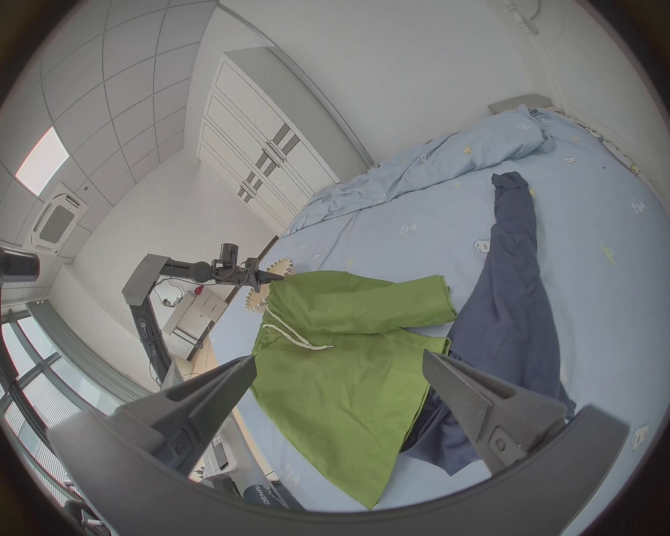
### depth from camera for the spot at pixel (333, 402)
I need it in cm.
27.9 centimetres

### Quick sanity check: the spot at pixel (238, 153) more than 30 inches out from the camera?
yes

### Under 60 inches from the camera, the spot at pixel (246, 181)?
no

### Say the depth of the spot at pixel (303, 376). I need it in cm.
34.6 centimetres

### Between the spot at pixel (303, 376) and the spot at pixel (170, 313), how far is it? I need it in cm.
336.3 centimetres

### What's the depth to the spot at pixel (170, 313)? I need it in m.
2.323 metres

